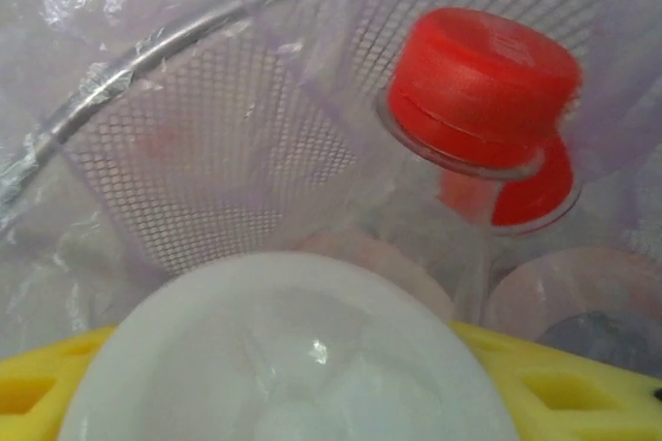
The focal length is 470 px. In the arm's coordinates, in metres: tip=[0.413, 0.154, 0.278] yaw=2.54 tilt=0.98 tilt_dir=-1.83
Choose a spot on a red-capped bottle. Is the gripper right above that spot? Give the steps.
Red-capped bottle: at (484, 93)
Spot straight below the gripper: (284, 346)
Error right in the image ≈ 0.046 m
Error up in the image ≈ 0.036 m
Image right, in the arm's axes = (cos(yaw), sin(yaw)) = (cos(2.54), sin(2.54)) = (-0.824, 0.566)
Image up, in the arm's axes = (-sin(yaw), cos(yaw)) = (-0.566, -0.824)
Move = error right × image right + error up × image up = 0.046 × (-0.824, 0.566) + 0.036 × (-0.566, -0.824) = (-0.058, -0.004) m
New position = tip + move = (0.413, 0.154) + (-0.058, -0.004) = (0.355, 0.150) m
Distance to move = √((-0.058)² + (-0.004)²) = 0.058 m
Lined up (within 0.02 m)? 0.058 ≥ 0.02, so no
